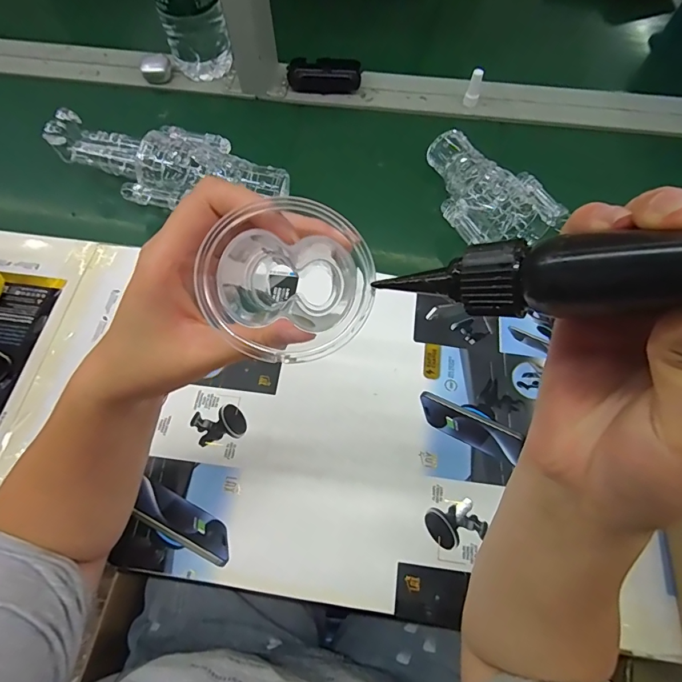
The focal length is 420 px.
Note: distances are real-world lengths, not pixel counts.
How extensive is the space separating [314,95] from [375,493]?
581mm

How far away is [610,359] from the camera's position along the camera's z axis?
159 mm

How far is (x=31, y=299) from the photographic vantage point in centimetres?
49.6

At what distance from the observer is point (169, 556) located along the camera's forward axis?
377 mm

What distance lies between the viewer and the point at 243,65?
608mm

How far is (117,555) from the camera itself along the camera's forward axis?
1.241 feet

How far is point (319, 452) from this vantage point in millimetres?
415

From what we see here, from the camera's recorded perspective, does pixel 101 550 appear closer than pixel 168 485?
Yes

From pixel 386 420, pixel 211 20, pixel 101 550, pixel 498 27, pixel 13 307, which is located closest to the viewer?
pixel 101 550

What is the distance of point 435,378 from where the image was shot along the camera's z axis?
17.65 inches

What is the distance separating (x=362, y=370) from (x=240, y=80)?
49.0 cm

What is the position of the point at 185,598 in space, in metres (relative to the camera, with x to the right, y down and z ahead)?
(-0.167, 0.277, 0.453)

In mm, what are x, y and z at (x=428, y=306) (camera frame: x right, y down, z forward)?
(100, -40, 484)

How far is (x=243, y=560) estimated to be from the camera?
14.85 inches

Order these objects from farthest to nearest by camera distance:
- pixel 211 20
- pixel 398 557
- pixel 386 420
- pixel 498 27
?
1. pixel 498 27
2. pixel 211 20
3. pixel 386 420
4. pixel 398 557

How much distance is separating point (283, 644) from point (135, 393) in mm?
387

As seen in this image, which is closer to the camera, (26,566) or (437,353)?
(26,566)

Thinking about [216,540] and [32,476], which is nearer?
[32,476]

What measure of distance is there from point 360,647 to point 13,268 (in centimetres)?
60.7

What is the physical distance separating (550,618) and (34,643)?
29.8cm

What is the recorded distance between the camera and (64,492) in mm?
291

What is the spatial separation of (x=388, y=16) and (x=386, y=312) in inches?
27.36

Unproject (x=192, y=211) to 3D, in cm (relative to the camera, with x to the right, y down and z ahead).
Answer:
(-6.2, -5.4, 17.6)
